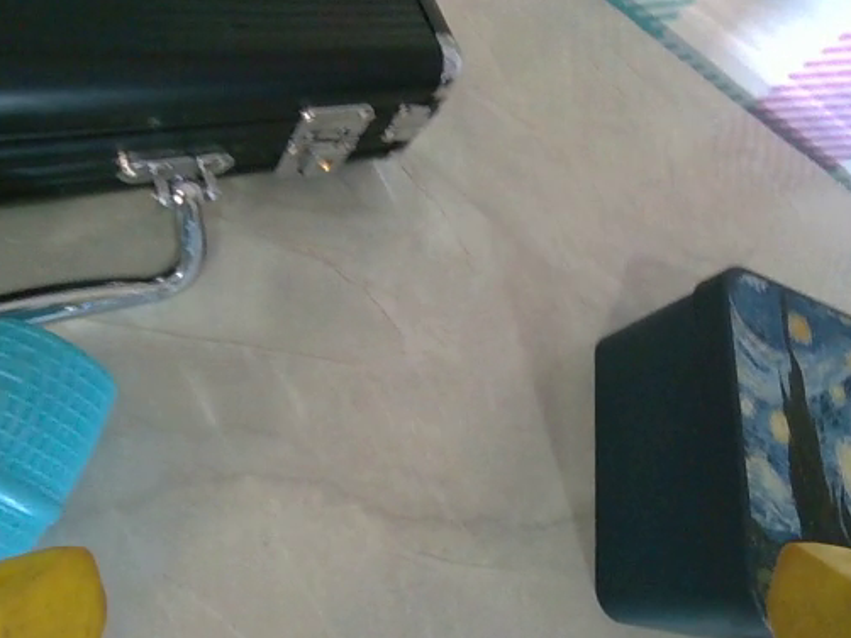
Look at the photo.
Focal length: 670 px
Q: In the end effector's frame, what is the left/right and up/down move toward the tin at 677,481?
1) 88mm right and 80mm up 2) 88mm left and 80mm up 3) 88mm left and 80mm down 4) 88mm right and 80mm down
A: 4
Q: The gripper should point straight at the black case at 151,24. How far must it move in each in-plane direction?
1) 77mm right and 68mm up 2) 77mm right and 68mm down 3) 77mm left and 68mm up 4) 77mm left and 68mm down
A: 3
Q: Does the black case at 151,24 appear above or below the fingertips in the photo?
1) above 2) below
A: 1
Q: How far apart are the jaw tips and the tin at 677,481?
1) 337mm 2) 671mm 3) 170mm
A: 3
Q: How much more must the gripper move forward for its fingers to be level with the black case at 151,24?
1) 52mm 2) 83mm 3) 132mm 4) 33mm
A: 3
